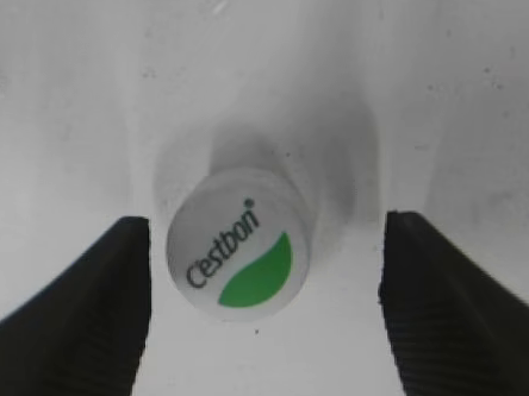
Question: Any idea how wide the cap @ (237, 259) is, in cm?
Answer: 3.2 cm, roughly.

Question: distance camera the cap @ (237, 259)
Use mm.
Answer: 119 mm from the camera.

